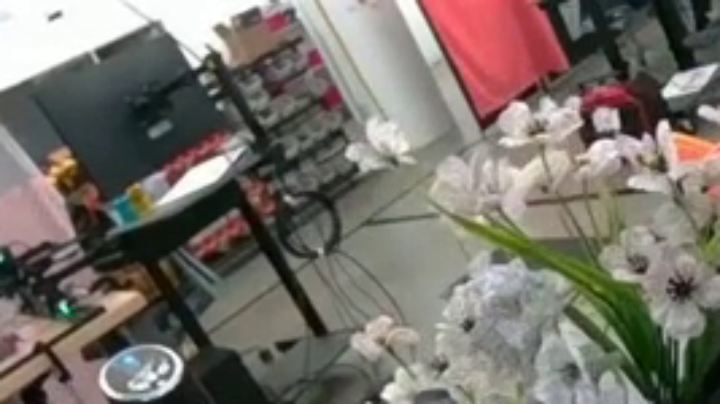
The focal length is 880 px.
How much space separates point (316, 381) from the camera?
3459 mm

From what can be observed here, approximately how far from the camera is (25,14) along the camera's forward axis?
5.126 meters

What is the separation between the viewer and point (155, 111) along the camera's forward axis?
328.6 cm

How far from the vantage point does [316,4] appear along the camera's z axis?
5807 mm

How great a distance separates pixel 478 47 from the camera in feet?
18.561

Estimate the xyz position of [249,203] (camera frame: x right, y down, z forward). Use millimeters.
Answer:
(-404, 12, 3474)

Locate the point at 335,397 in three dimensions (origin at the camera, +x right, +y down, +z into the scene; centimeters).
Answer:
(-8.5, 75.4, 338.1)

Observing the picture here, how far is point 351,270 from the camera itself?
4.652 meters

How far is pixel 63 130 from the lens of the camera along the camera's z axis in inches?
120.91

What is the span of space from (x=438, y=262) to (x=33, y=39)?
2.561 meters

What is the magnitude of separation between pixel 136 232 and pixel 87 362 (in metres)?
0.541

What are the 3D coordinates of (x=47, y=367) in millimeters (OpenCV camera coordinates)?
(-871, 478, 2631)

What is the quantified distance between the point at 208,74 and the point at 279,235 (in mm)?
746

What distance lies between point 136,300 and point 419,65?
11.714 ft

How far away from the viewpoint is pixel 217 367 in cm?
264.9

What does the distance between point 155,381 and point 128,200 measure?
1.897 meters

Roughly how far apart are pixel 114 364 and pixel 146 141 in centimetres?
193.1

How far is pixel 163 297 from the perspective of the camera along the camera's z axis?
3.359 metres
